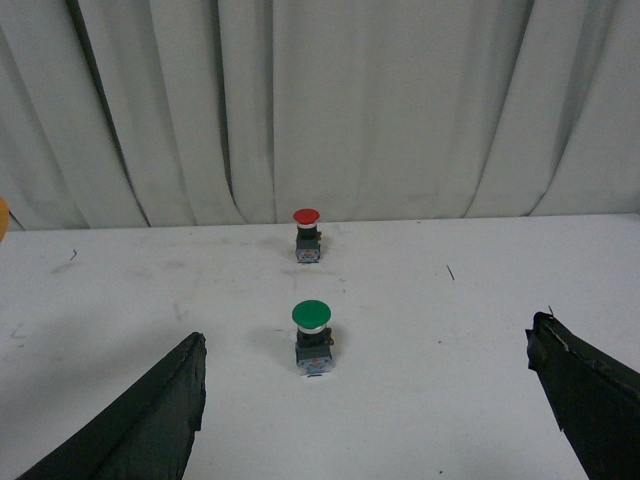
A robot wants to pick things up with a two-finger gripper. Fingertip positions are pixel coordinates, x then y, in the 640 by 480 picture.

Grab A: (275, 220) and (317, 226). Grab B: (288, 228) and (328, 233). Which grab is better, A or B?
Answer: B

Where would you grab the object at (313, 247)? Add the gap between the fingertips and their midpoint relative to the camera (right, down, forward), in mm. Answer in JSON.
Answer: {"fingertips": [[285, 229], [329, 237]], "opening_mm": 70, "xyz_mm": [-20, -17, 585]}

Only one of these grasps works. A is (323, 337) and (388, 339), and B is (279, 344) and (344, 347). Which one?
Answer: B

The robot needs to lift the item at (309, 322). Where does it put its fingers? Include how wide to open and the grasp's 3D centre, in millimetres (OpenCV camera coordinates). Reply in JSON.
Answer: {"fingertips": [[284, 336], [341, 333]], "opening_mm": 59, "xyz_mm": [-8, 93, 411]}

